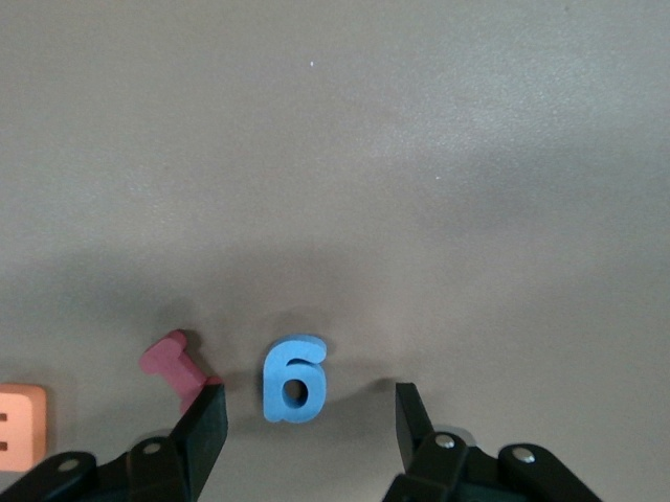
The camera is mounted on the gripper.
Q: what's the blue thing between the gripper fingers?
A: a number 6
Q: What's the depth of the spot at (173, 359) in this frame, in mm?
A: 150 mm
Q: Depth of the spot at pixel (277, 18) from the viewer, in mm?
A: 144 mm
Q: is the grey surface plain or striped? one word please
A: plain
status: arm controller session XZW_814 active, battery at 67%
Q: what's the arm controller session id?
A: the arm controller session id is XZW_814.
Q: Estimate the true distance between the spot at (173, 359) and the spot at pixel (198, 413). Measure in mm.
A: 29 mm
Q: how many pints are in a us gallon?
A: there are 8 pints in a us gallon.
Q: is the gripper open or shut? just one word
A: open
